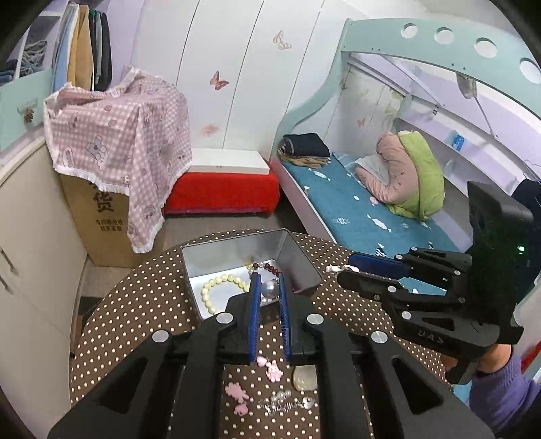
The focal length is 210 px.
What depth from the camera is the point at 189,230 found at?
1.290 metres

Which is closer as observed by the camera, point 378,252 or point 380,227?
point 378,252

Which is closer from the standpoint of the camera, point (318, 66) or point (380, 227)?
point (380, 227)

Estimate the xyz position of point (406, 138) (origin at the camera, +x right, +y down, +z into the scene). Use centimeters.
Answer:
(97.1, -63.7, 118.2)

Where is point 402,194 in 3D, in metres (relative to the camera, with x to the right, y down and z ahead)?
(0.869, -0.216, 1.182)

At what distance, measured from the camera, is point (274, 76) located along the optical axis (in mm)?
1167

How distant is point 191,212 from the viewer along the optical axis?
1.324 metres

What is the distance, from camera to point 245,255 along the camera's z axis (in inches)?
11.17

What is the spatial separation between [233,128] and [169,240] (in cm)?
88.4

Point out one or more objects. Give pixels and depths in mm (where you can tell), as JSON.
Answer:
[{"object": "shell", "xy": [304, 378], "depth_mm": 187}, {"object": "tin", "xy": [237, 243], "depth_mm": 258}, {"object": "grey pearl", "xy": [269, 289]}, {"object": "dotted table", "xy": [142, 304], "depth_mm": 214}, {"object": "cream bracelet", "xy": [221, 290]}]

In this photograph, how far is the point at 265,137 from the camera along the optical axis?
4.871 ft

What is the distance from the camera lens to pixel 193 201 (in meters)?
1.258

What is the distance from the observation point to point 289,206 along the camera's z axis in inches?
67.29

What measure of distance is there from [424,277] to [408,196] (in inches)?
51.65

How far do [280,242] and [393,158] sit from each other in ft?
4.436

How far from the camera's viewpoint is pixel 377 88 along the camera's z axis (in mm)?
1348

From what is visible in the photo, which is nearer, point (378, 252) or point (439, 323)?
point (439, 323)

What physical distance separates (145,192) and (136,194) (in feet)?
0.138
